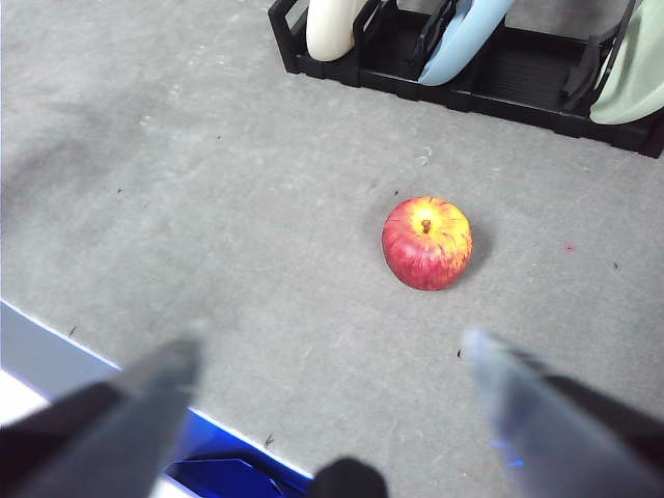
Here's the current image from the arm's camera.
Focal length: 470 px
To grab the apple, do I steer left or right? Right
